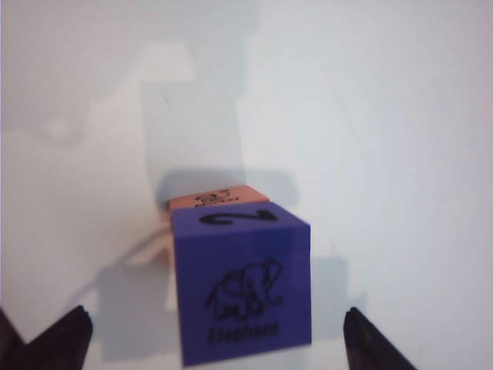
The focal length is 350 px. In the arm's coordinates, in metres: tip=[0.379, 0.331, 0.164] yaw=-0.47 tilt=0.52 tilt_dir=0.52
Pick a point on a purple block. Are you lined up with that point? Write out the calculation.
Purple block: at (243, 282)
Going straight down, the gripper lands at: (203, 282)
Offset right in the image: about 0.014 m
Offset up in the image: about -0.001 m
Image right, in the arm's axes = (cos(yaw), sin(yaw)) = (cos(-0.47), sin(-0.47)) = (0.892, -0.453)
Image up, in the arm's axes = (-sin(yaw), cos(yaw)) = (0.453, 0.892)
Move = offset right * image right + offset up * image up = 0.014 * (0.892, -0.453) + (-0.001) * (0.453, 0.892) = (0.012, -0.007) m
Goal = tip + move = (0.379, 0.331) + (0.012, -0.007) = (0.391, 0.324) m
Length of the move = sqrt(0.012^2 + (-0.007)^2) = 0.014 m
Lined up (within 0.02 m)? 0.014 < 0.02, so yes
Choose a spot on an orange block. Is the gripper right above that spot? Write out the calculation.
Orange block: at (218, 199)
Going straight down, the gripper lands at: (203, 282)
Offset right in the image: about 0.019 m
Offset up in the image: about 0.018 m
Image right, in the arm's axes = (cos(yaw), sin(yaw)) = (cos(-0.47), sin(-0.47)) = (0.892, -0.453)
Image up, in the arm's axes = (-sin(yaw), cos(yaw)) = (0.453, 0.892)
Move = offset right * image right + offset up * image up = 0.019 * (0.892, -0.453) + 0.018 * (0.453, 0.892) = (0.025, 0.007) m
Goal = tip + move = (0.379, 0.331) + (0.025, 0.007) = (0.404, 0.338) m
Length of the move = sqrt(0.025^2 + 0.007^2) = 0.026 m
Lined up (within 0.02 m)? 0.026 >= 0.02, so no
